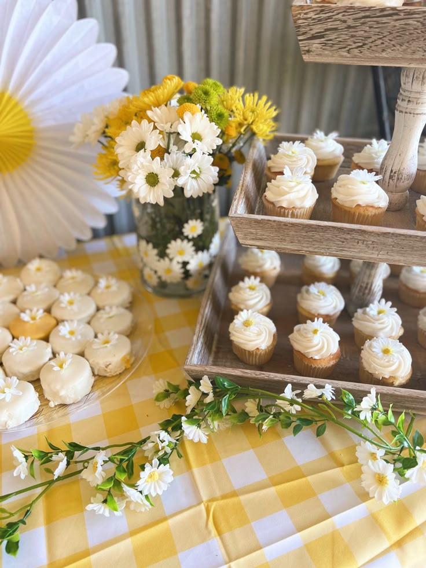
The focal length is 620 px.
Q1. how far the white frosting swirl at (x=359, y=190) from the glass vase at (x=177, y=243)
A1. 284 millimetres

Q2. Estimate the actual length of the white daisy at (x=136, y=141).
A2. 54 millimetres

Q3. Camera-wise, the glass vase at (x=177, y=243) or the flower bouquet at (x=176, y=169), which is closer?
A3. the flower bouquet

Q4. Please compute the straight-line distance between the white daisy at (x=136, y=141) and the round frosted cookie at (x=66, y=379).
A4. 302 millimetres

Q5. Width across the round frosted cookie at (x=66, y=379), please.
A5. 60 millimetres

